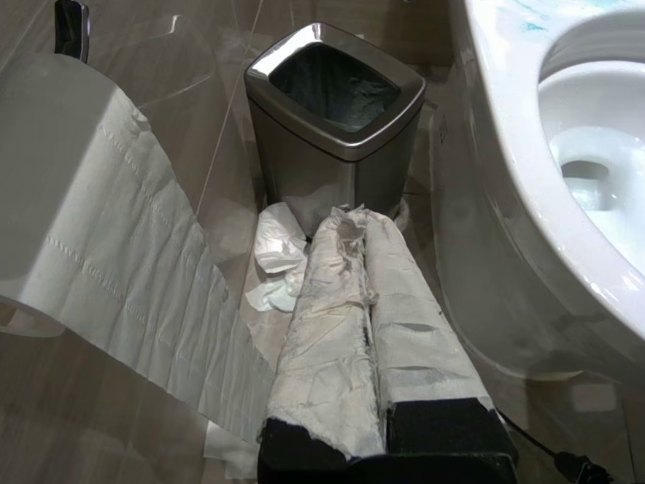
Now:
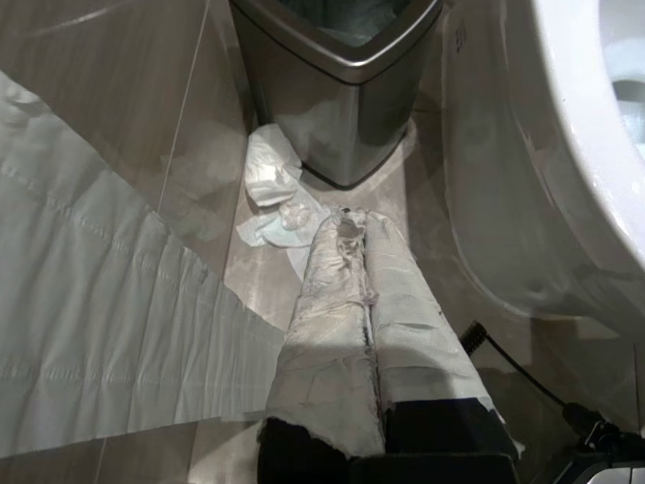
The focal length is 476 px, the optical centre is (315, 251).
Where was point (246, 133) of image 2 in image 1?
[257, 211]
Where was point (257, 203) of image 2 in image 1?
[266, 270]
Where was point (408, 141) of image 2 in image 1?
[401, 219]
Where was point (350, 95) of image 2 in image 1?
[348, 171]
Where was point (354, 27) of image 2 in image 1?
[351, 121]
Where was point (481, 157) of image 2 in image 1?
[464, 229]
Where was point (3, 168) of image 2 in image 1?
[124, 157]
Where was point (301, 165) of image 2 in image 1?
[305, 238]
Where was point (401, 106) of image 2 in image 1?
[393, 189]
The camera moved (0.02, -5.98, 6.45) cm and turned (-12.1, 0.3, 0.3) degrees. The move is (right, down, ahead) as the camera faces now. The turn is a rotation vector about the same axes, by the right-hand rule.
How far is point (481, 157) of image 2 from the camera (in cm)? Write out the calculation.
In image 1: (464, 229)
Lens distortion: small
With the camera's turn undone = (464, 229) rotated by (12.1, -0.3, -0.3) degrees = (466, 125)
Parallax in y = 125 - 157 = -32 px
Pixels from centre = 125 - 251 = -126 px
Depth = (focal length * move down - pixels from centre * move ahead) / parallax = (476 * (-5.98) - (-126) * 6.45) / (-32) = (-2846.48 - (-812.7)) / (-32) = -2033.78 / (-32) = 63.6 cm
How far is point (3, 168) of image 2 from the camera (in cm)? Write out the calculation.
In image 1: (124, 157)
Lens distortion: small
With the camera's turn undone = (124, 157) rotated by (12.1, -0.3, -0.3) degrees = (107, 47)
Parallax in y = 47 - 168 = -121 px
Pixels from centre = 47 - 251 = -204 px
Depth = (focal length * move down - pixels from centre * move ahead) / parallax = (476 * (-5.98) - (-204) * 6.45) / (-121) = (-2846.48 - (-1315.8)) / (-121) = -1530.68 / (-121) = 12.7 cm
